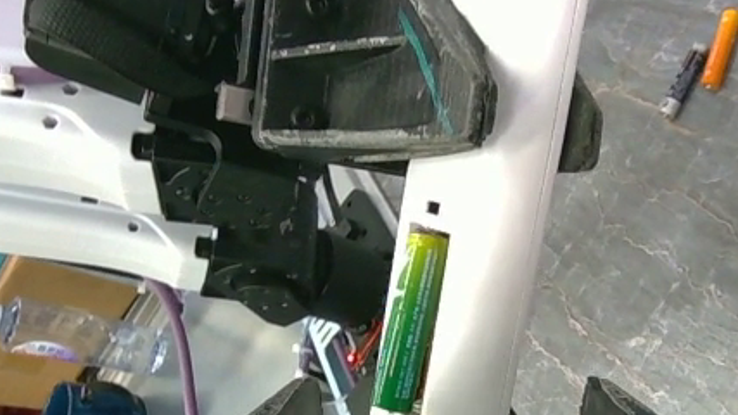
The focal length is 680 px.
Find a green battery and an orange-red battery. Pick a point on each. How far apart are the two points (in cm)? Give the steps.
Green battery: at (401, 363), depth ~ 15.8 cm
Orange-red battery: at (728, 30), depth ~ 36.2 cm
Difference across the image ~ 22.8 cm
Depth difference = 36.2 - 15.8 = 20.4 cm
Total distance = sqrt(difference across the image**2 + depth difference**2) = sqrt(22.8**2 + 20.4**2) = 30.6 cm
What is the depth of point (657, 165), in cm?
38.1
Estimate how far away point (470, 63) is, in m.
0.13
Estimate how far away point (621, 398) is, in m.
0.13
